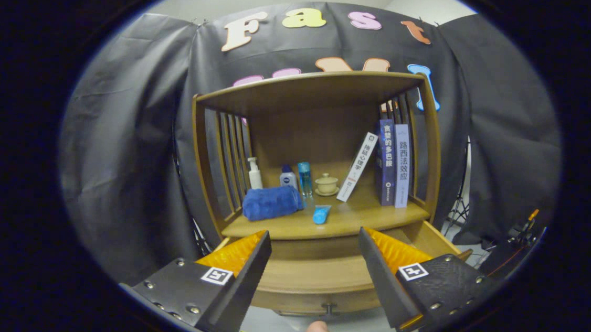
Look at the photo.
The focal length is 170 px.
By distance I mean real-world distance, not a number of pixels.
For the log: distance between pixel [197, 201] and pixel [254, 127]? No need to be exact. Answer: Around 49cm.
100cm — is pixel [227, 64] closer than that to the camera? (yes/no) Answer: yes
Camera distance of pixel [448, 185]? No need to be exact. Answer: 70cm.
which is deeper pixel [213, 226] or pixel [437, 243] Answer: Pixel [213, 226] lies farther out.
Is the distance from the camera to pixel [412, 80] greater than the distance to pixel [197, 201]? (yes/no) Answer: no
